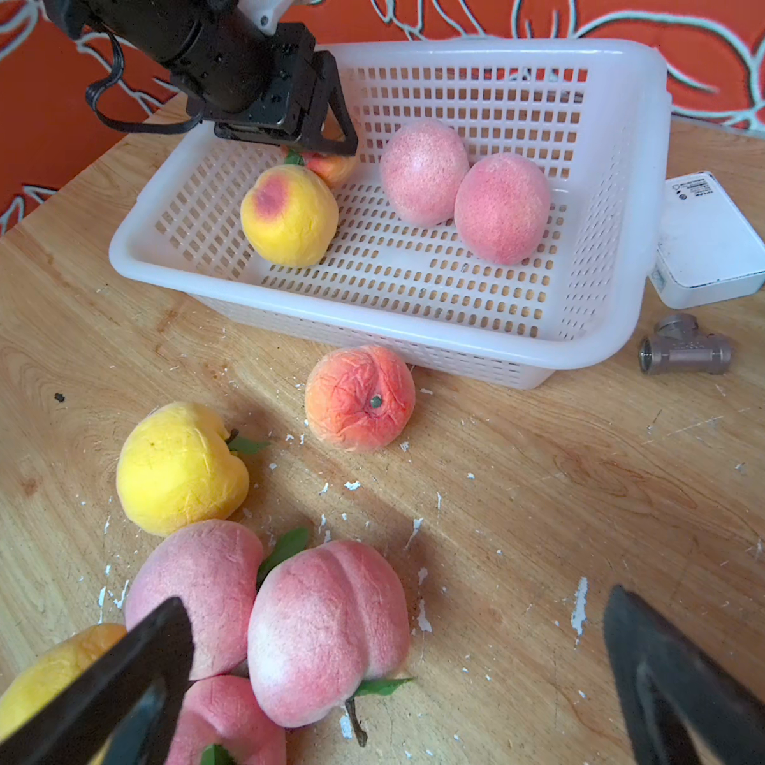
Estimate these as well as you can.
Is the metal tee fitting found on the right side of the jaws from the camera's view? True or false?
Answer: True.
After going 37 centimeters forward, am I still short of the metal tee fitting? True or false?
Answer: False.
